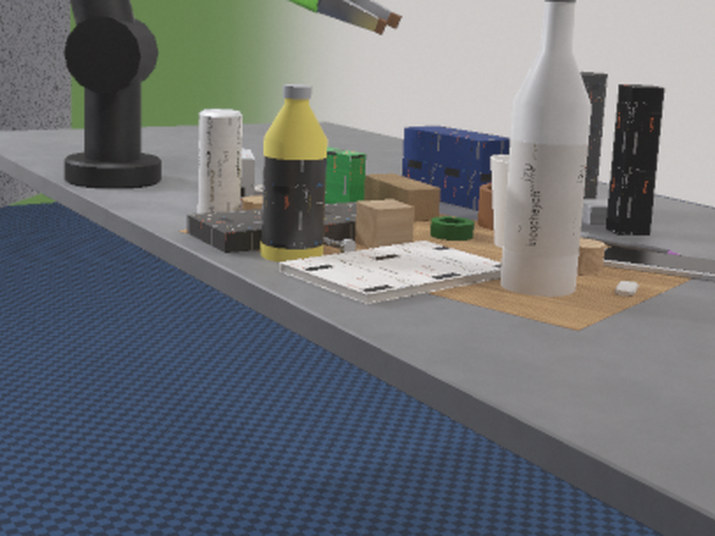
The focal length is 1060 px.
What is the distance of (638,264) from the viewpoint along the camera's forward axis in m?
1.154

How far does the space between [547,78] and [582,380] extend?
327mm

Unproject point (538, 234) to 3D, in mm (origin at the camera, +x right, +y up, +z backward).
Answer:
(176, 33, -1026)

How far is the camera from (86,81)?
1.465 m

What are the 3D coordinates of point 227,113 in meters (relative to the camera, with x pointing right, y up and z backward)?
(-0.159, 0.190, -1.291)

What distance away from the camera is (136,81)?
4.931 feet

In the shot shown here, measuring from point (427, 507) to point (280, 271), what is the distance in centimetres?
148.0

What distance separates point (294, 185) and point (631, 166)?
1.520ft

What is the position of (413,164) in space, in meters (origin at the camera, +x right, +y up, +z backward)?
(0.082, 0.152, -1.543)

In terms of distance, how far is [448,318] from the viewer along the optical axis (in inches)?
37.60

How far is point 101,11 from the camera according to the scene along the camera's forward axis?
57.41 inches

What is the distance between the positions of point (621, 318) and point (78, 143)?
1.232 m

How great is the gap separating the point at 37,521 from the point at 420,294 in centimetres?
156.9

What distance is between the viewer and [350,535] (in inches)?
90.73

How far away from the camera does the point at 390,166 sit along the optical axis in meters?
1.816

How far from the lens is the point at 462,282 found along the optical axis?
42.00 inches

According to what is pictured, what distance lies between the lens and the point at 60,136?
199.5 centimetres
